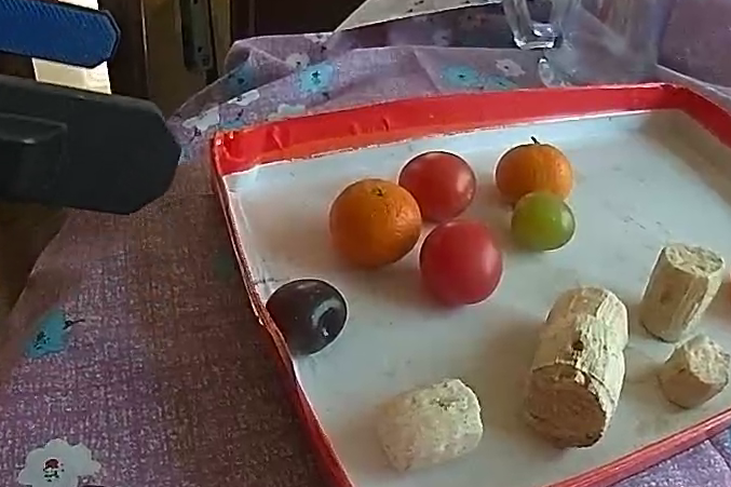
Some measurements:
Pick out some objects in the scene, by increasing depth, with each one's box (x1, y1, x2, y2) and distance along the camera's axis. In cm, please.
1. beige cork piece: [376, 378, 483, 472], 19.7 cm
2. beige cork piece: [524, 287, 628, 447], 20.1 cm
3. dark round fruit: [267, 279, 348, 355], 22.7 cm
4. beige cork piece: [659, 335, 731, 408], 22.8 cm
5. beige cork piece: [638, 244, 725, 342], 23.9 cm
6. red tomato: [419, 220, 503, 307], 24.7 cm
7. orange tangerine: [329, 178, 422, 268], 25.4 cm
8. green cherry tomato: [512, 191, 576, 251], 28.0 cm
9. red tomato: [398, 151, 477, 222], 28.5 cm
10. orange tangerine: [495, 139, 573, 205], 29.5 cm

